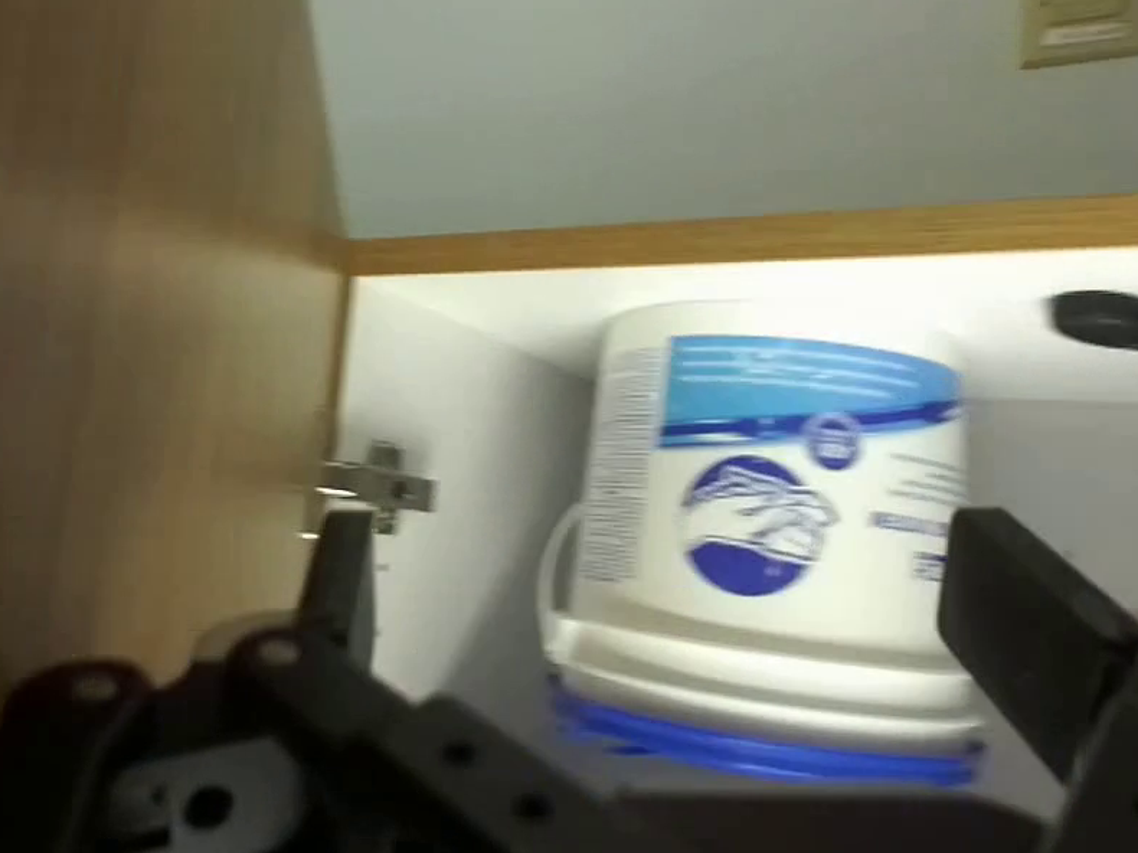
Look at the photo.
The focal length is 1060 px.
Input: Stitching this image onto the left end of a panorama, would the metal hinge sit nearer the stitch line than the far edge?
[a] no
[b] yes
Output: a
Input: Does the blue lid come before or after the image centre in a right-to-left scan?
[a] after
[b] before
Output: b
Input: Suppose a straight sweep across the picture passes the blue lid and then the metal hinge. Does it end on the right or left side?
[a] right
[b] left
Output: b
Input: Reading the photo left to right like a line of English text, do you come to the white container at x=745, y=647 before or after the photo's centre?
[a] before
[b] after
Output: b
